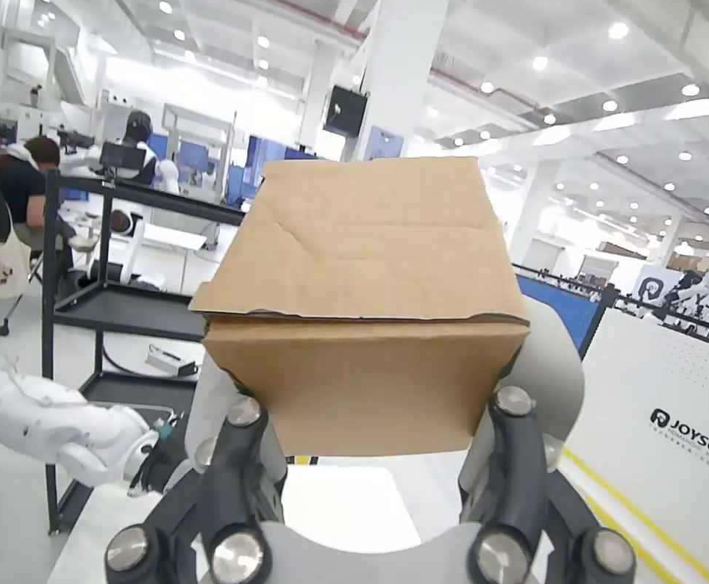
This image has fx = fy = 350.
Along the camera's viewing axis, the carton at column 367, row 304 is 0.089 meters out.
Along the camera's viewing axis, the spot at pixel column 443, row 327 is 0.086 meters out.
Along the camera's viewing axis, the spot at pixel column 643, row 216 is 5.821 meters out.
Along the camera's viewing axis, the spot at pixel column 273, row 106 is 6.086 meters out.
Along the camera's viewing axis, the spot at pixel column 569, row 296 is 2.316 meters out.
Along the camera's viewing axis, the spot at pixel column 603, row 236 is 5.869 meters out.
